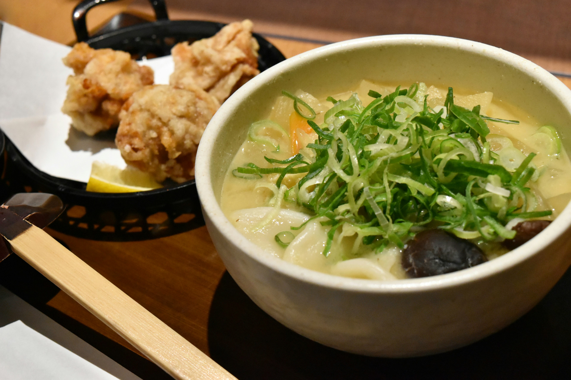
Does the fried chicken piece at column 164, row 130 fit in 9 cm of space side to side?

Yes.

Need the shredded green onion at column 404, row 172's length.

11.2 cm.

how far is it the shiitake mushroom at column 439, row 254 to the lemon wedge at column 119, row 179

21.4 cm.

